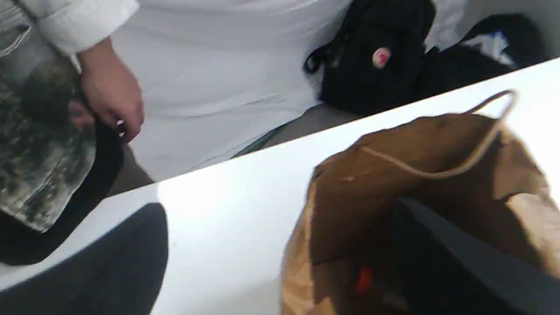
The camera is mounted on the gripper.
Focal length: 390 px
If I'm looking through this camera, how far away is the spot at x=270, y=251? around 0.53 meters
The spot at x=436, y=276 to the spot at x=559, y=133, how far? around 0.65 meters
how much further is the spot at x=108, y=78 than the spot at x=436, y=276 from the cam around 0.45 meters
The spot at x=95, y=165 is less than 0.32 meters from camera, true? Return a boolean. false
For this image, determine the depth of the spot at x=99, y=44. around 0.51 meters
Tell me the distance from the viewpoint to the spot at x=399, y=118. around 0.63 meters
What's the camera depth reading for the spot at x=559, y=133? around 0.61 meters
